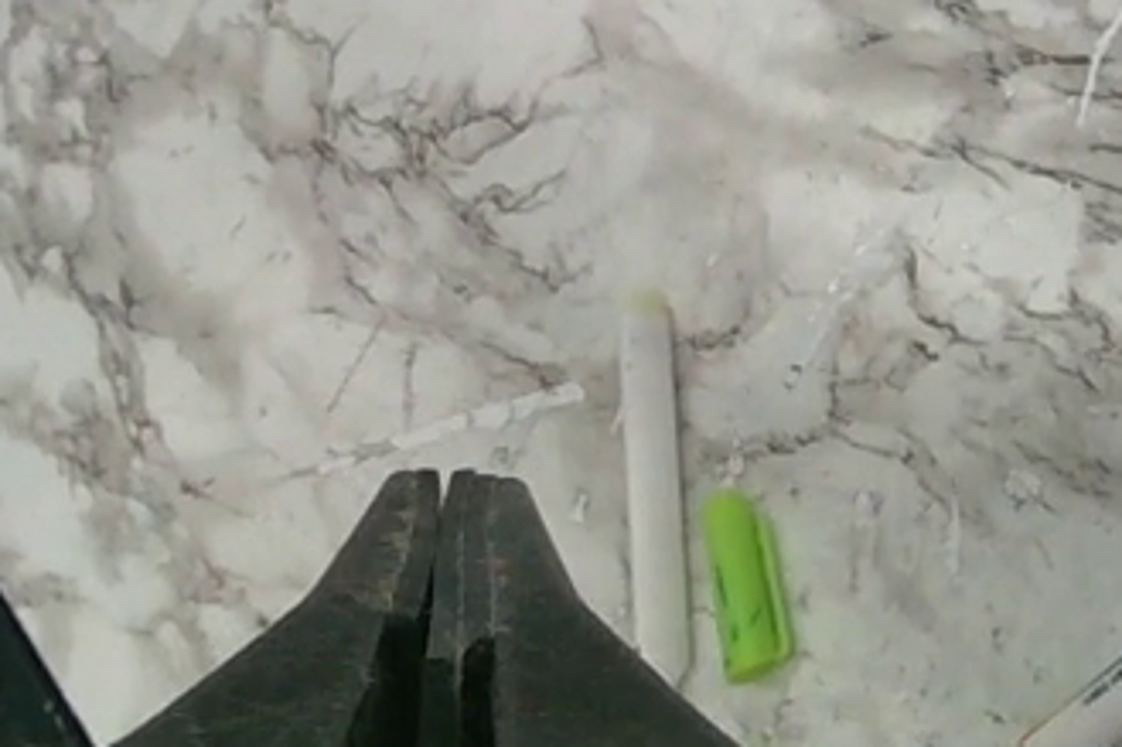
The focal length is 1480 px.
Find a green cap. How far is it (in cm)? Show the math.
Position in the image: (738, 584)
Edge pixels: (730, 487), (763, 675)
Apparent size = √((763 − 730)² + (675 − 487)²) = 191 px
Actual size ≈ 4.2 cm
Distance from the camera = focal length × actual size ÷ apparent size = 1480 × 4.2 ÷ 191 = 32.5 cm
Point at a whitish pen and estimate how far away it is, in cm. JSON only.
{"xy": [649, 458], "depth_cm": 34.7}
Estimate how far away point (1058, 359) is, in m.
0.307
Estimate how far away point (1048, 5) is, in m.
0.339
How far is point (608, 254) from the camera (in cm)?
38.9
